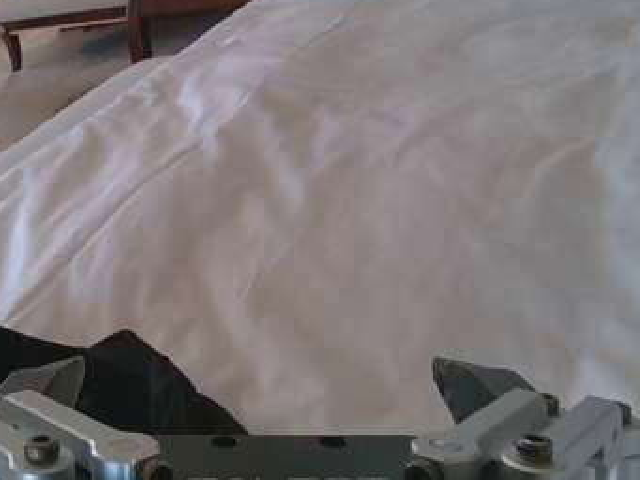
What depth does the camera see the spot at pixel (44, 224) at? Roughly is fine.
About 27 inches.
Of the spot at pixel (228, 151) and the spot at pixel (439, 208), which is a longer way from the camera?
The spot at pixel (228, 151).
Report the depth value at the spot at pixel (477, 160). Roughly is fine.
About 25 inches.
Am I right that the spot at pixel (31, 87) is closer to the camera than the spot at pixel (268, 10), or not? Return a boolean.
False
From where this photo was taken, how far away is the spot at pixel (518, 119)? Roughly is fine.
About 26 inches.
